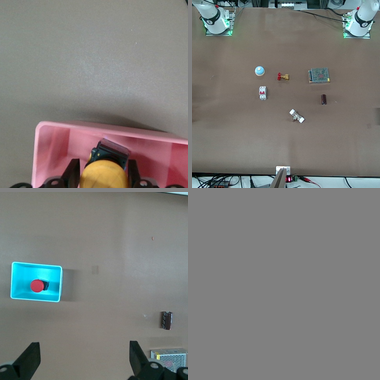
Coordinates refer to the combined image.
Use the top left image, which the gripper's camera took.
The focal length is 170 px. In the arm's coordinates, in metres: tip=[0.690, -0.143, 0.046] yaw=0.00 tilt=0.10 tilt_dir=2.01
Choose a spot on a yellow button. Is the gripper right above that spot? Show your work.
Yellow button: pixel (104, 183)
Going straight down, the gripper lands at: (104, 169)
Offset right in the picture ≈ 0.003 m
Offset up in the picture ≈ 0.002 m
Picture right, in the arm's axes = (cos(yaw), sin(yaw)) = (cos(0.00), sin(0.00)) = (1.000, 0.000)
Picture up, in the arm's axes = (-sin(yaw), cos(yaw)) = (0.000, 1.000)
Move = offset right × picture right + offset up × picture up = 0.003 × (1.000, 0.000) + 0.002 × (0.000, 1.000) = (0.003, 0.002) m
Target = tip + move = (0.690, -0.143) + (0.003, 0.002) = (0.693, -0.141) m
Length of the move = √(0.003² + 0.002²) = 0.004 m
Lined up (within 0.02 m)? 0.004 < 0.02, so yes
